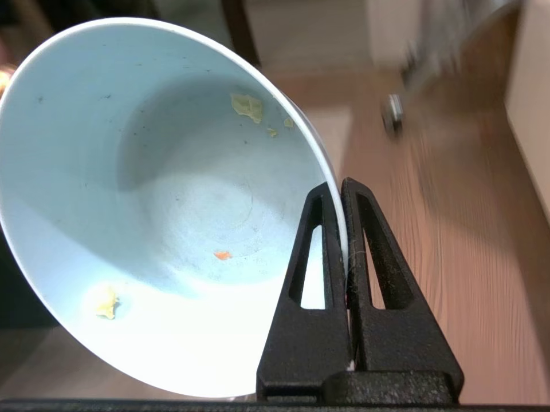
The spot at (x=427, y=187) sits 43 inches from the camera.
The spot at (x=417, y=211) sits 40 inches from the camera.
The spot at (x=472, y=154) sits 46 inches from the camera.
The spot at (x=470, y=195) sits 40 inches from the camera.
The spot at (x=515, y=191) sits 39 inches from the camera.
